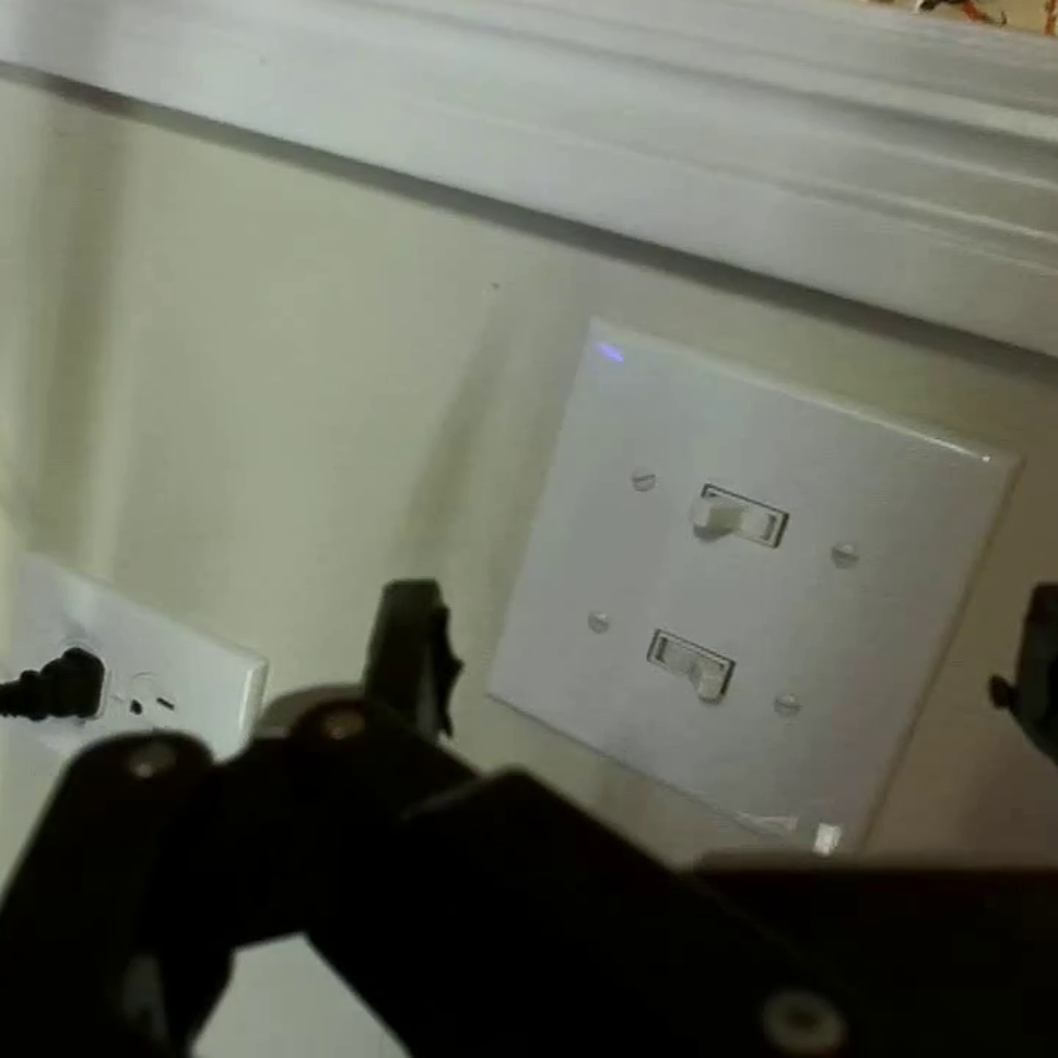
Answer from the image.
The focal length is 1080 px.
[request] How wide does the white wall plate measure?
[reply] 121 mm
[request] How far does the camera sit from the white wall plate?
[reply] 305 mm
